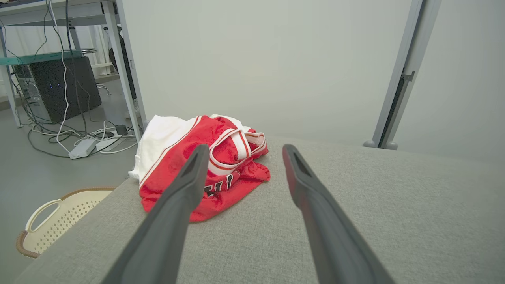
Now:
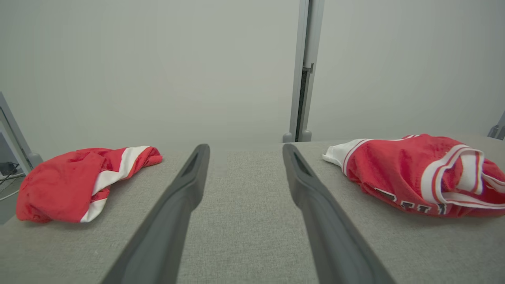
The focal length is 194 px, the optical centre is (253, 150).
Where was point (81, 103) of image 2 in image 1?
[190, 88]
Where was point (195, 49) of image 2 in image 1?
[294, 49]
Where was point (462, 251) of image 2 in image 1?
out of view
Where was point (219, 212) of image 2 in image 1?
hidden
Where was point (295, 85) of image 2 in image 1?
[389, 91]
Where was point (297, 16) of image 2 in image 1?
[406, 21]
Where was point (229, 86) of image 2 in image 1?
[318, 87]
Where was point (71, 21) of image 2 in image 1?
[197, 20]
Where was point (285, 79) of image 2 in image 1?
[379, 85]
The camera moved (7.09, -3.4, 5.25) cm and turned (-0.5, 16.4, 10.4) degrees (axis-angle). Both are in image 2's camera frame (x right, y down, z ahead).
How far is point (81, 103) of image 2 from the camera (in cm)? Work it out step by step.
In image 1: (190, 88)
Lens distortion: too large to triangulate
Estimated depth ≈ 64.7 cm
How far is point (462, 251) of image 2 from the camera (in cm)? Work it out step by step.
In image 1: out of view, so can't triangulate
Estimated depth ≈ 20.8 cm
